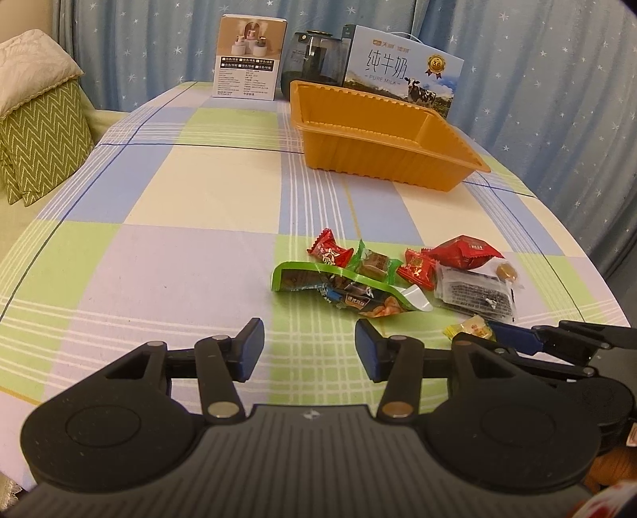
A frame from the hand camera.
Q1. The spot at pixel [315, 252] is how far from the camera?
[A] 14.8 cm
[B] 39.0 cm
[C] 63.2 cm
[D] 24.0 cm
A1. [D] 24.0 cm

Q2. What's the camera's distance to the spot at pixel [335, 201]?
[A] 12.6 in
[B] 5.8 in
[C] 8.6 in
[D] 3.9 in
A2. [A] 12.6 in

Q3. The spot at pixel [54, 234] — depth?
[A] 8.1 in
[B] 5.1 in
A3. [A] 8.1 in

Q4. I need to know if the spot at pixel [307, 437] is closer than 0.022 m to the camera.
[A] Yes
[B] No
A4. [B] No

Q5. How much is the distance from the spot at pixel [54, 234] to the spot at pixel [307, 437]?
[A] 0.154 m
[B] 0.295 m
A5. [B] 0.295 m

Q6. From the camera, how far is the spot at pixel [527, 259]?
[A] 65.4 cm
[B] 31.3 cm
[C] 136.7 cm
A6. [B] 31.3 cm

